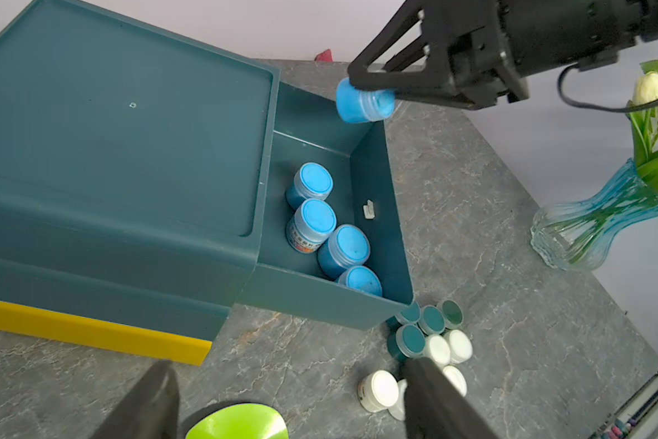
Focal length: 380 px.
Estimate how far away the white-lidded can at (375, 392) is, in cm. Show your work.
Actual size ≈ 4.4 cm
Edges: (360, 400), (396, 382)
Apparent size = √((396 − 360)² + (400 − 382)²) = 40 px
Depth = focal length × actual size ÷ apparent size = 380 × 4.4 ÷ 40 = 41.8 cm
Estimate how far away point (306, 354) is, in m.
0.424
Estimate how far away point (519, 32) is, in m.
0.198
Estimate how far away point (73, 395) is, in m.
0.334
